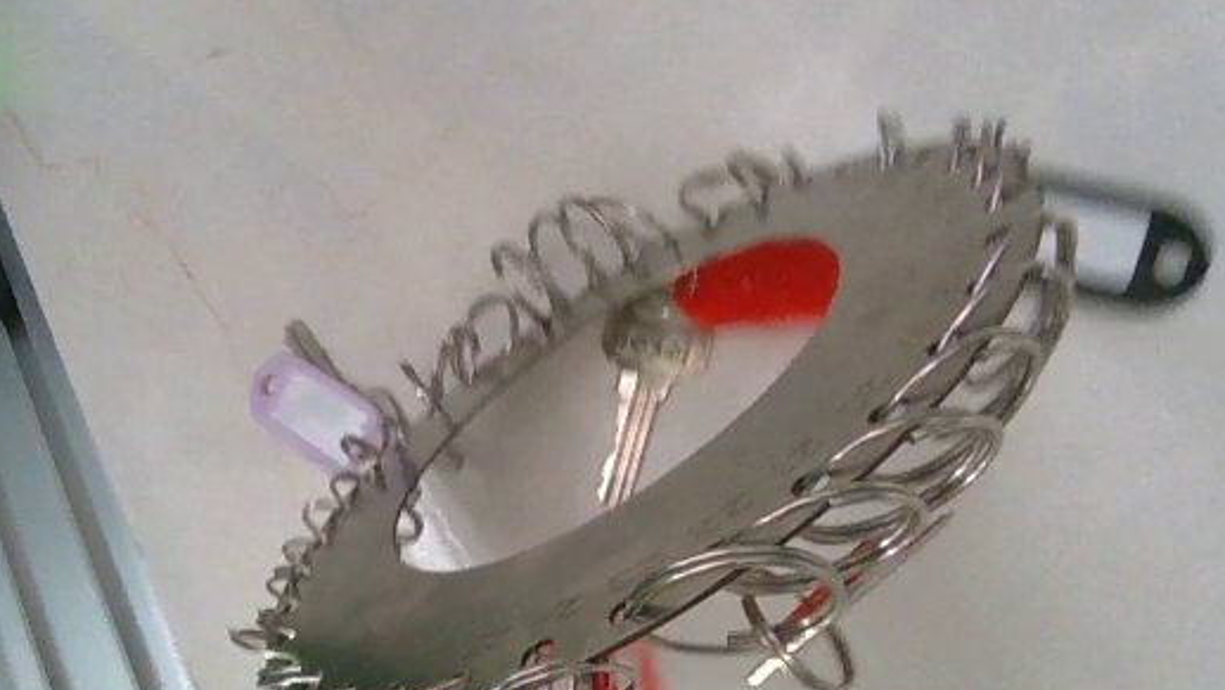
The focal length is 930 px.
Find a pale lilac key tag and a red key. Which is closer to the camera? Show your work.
Pale lilac key tag: at (302, 401), depth ≈ 25.2 cm
Red key: at (771, 283), depth ≈ 19.4 cm
Depths: 19.4 < 25.2
Closer: red key
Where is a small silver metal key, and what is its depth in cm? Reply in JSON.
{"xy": [655, 342], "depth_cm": 21.4}
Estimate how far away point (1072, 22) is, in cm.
19.4
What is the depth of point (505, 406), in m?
0.227
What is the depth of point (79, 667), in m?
0.265
